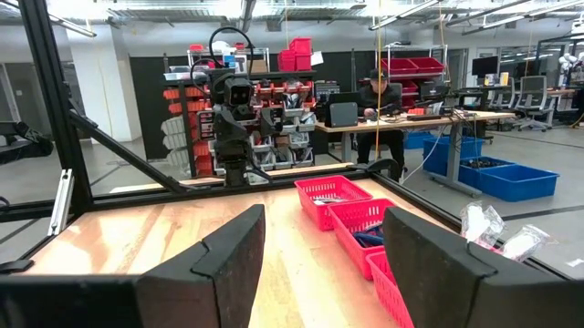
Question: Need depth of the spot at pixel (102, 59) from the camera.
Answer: 466.8 cm

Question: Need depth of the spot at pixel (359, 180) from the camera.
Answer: 80.0 cm

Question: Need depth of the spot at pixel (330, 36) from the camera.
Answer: 497.3 cm

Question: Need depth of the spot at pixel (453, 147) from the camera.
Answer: 293.1 cm

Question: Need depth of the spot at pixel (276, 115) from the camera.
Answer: 64.3 cm

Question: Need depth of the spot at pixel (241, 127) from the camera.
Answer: 55.6 cm

